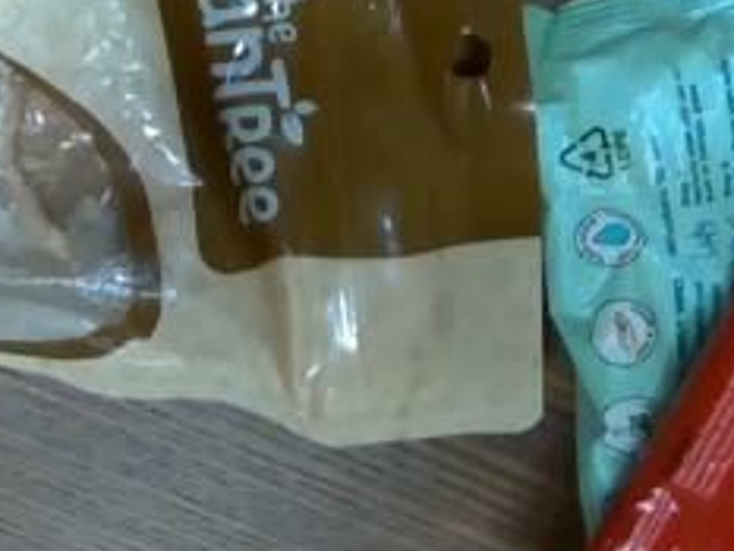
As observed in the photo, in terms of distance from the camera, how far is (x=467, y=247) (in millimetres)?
191

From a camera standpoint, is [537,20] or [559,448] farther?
[559,448]

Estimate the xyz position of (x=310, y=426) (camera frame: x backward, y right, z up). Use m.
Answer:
(-0.209, -0.012, -0.030)

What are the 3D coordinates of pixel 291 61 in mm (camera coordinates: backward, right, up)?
(-178, -14, 38)

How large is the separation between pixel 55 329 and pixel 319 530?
0.080m

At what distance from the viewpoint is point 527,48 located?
18.0 centimetres

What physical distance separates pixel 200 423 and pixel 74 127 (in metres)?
0.081

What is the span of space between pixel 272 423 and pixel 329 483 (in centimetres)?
2.0

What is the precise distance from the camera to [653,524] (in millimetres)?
194

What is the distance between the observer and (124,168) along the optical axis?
18.1 centimetres

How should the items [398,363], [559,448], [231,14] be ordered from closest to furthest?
[231,14], [398,363], [559,448]

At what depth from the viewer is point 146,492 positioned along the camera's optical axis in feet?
0.784

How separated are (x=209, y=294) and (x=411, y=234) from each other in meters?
0.039

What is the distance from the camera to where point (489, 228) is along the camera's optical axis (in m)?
0.190

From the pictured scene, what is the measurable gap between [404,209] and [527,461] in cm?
7.4

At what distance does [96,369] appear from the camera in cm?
21.2

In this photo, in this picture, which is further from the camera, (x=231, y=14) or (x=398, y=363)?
(x=398, y=363)

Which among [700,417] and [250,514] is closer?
[700,417]

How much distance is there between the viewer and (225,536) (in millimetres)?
243

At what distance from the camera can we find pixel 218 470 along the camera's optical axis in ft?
0.774

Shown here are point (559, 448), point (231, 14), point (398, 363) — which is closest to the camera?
point (231, 14)

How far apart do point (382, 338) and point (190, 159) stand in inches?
1.99

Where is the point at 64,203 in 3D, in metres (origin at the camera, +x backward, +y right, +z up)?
(-0.185, -0.056, 0.013)
